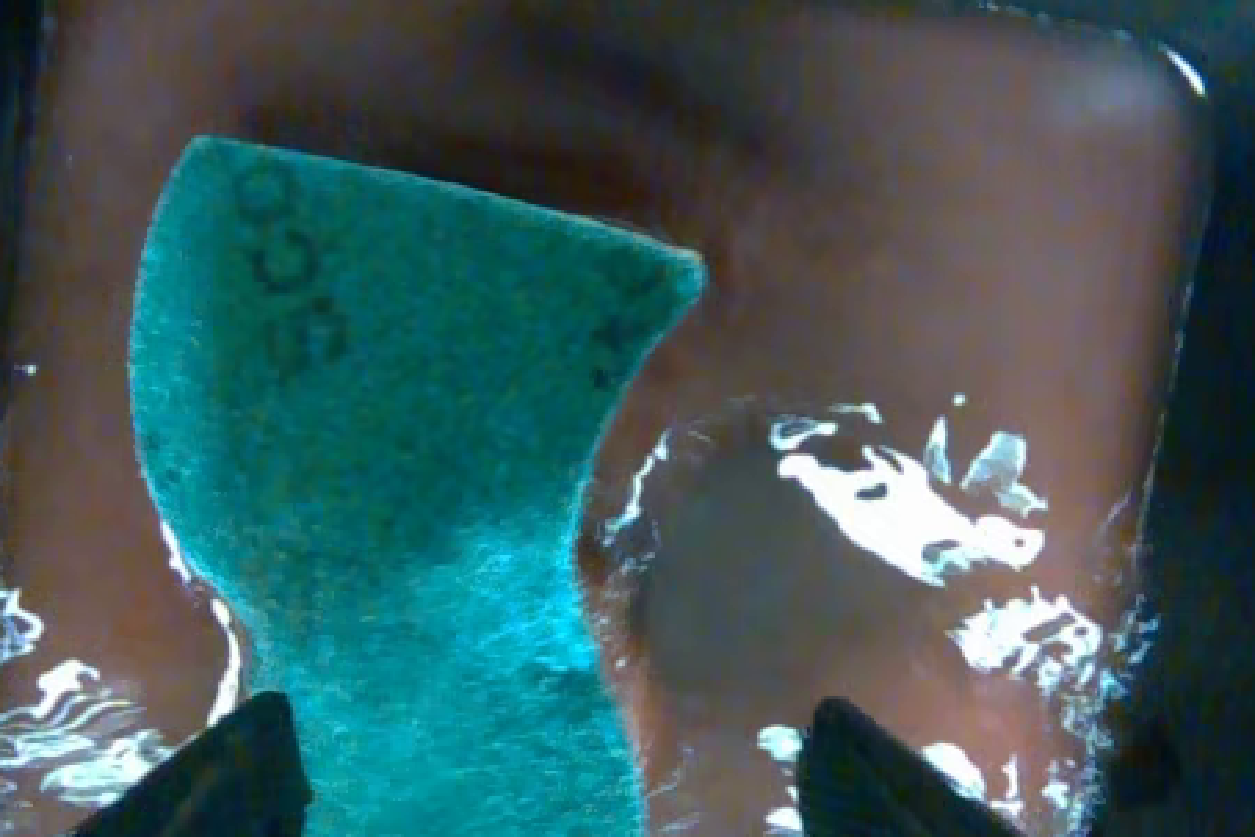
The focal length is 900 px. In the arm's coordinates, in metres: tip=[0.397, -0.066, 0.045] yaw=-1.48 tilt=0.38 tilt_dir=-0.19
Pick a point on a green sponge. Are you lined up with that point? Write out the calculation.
Green sponge: pixel (399, 327)
Spot straight below the gripper: (528, 678)
Gap right in the picture ≈ -0.016 m
Gap up in the picture ≈ 0.044 m
Picture right, in the arm's axes = (cos(yaw), sin(yaw)) = (cos(-1.48), sin(-1.48)) = (0.091, -0.996)
Picture up, in the arm's axes = (-sin(yaw), cos(yaw)) = (0.996, 0.091)
Move = gap right × picture right + gap up × picture up = -0.016 × (0.091, -0.996) + 0.044 × (0.996, 0.091) = (0.042, 0.020) m
Target = tip + move = (0.397, -0.066) + (0.042, 0.020) = (0.439, -0.046) m
Distance to move = √(0.042² + 0.020²) = 0.047 m
Lined up (within 0.02 m)? 0.047 ≥ 0.02, so no
